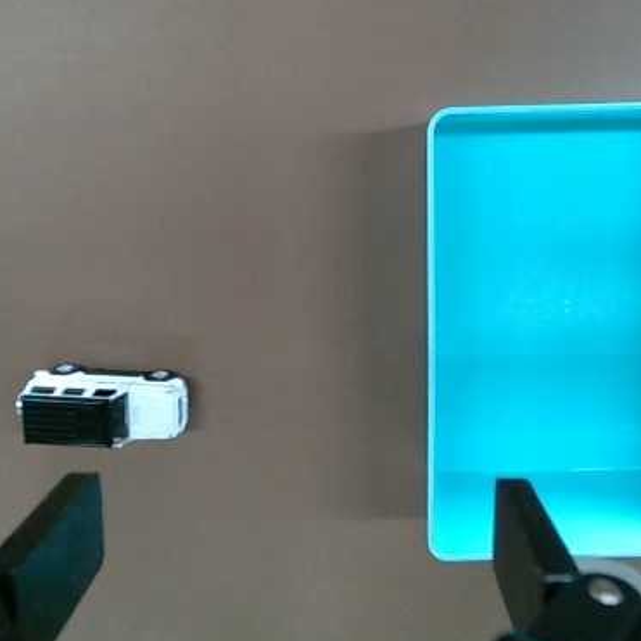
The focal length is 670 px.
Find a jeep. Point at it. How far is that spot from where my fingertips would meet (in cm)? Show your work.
Where the fingertips would meet: at (303, 489), depth ~ 16.4 cm
Jeep: at (107, 408), depth ~ 51.2 cm
Forward = object depth - fingertip depth = 51.2 - 16.4 = 34.8 cm
Right of the fingertips ~ -17.4 cm
Down from the fingertips ~ 6.5 cm
Straight-line distance = sqrt(forward**2 + right**2 + down**2) = sqrt(34.8**2 + (-17.4)**2 + 6.5**2) = 39.4 cm
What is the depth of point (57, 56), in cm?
50.6
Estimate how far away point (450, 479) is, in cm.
56.9
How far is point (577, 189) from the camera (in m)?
0.520
